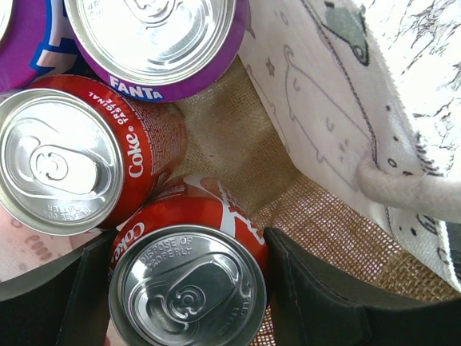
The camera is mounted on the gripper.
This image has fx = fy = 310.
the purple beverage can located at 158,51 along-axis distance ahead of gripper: 2.3 cm
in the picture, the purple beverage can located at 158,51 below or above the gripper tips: above
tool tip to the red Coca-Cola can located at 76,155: 6.4 cm
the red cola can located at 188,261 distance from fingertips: 4.8 cm
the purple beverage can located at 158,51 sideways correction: 0.9 cm to the left
